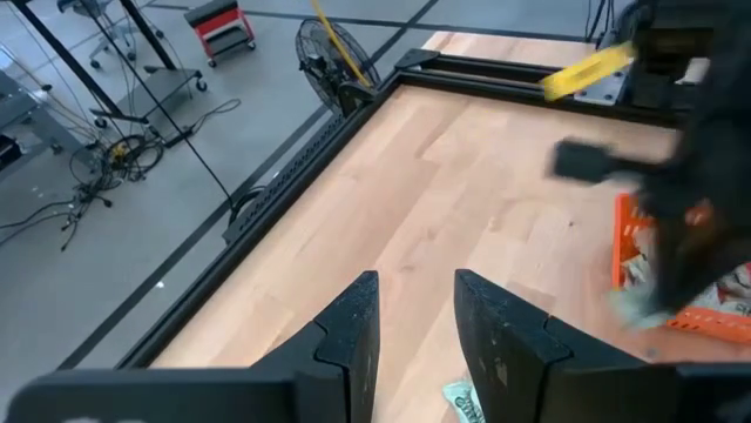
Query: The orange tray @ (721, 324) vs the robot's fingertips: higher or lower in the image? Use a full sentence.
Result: The orange tray @ (721, 324) is lower in the image.
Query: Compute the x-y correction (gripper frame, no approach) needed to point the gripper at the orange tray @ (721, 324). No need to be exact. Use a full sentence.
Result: The gripper should go 10 in to the right and 5 in down.
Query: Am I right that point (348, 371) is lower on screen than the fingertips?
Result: Yes.
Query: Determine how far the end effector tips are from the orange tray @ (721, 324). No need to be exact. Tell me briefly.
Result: Approximately 12 in.
